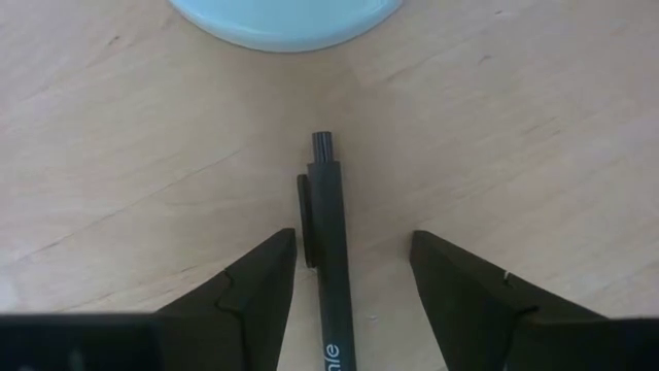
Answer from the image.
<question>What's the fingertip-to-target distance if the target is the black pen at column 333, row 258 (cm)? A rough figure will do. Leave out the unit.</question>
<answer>1</answer>
